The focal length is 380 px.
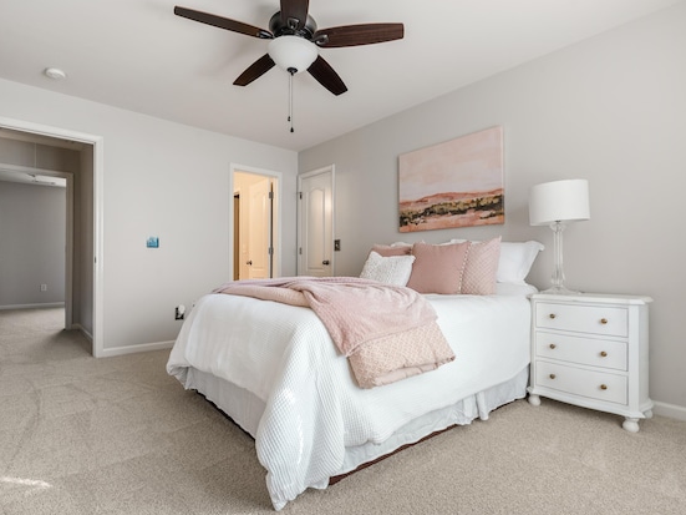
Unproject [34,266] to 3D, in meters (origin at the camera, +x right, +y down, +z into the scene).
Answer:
(-6.11, 0.17, 7.36)

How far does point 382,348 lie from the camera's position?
162 cm

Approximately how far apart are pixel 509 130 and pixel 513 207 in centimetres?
62

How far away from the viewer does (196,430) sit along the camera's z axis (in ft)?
6.74

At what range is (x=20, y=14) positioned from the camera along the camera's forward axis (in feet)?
7.83

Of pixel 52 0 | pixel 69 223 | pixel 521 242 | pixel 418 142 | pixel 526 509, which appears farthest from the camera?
pixel 69 223

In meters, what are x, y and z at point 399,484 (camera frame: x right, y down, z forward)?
(0.23, 0.93, 1.57)

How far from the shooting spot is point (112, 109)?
3.81 meters

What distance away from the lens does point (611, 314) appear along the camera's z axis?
7.32ft

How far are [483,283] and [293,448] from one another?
1.79 meters

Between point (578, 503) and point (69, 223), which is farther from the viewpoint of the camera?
point (69, 223)

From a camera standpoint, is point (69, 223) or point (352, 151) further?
point (69, 223)

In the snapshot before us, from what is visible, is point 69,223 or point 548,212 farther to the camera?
point 69,223

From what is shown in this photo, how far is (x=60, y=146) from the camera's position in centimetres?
508

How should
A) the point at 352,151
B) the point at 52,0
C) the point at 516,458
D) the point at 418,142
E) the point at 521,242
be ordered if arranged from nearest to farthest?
the point at 516,458 < the point at 52,0 < the point at 521,242 < the point at 418,142 < the point at 352,151

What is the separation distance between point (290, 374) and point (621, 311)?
6.33 feet

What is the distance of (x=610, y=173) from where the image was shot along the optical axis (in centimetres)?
259

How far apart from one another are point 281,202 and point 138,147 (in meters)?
1.84

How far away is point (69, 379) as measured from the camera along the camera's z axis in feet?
9.66

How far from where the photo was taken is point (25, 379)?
9.56ft

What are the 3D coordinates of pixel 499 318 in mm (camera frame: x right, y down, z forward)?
(939, 367, 2316)

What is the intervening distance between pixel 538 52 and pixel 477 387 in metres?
2.46

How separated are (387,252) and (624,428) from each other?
1.97 meters
